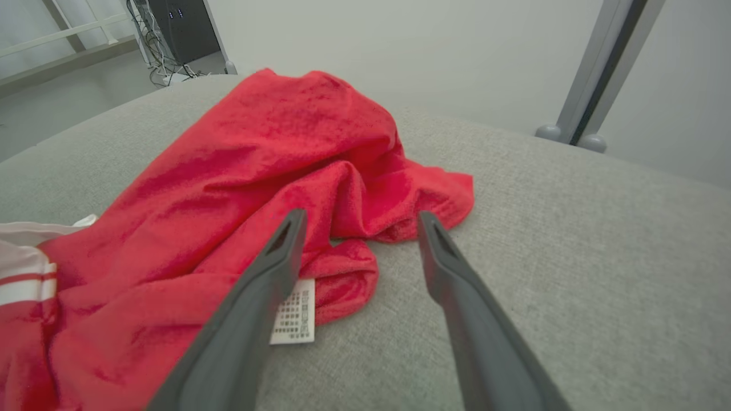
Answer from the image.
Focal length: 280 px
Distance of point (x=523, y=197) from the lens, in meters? 0.19 m
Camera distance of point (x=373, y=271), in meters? 0.14 m
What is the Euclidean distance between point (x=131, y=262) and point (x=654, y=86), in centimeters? 60 cm
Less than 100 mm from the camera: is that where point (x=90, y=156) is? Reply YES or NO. NO
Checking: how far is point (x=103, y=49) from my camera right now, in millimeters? 1925 mm
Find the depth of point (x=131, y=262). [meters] 0.13 m
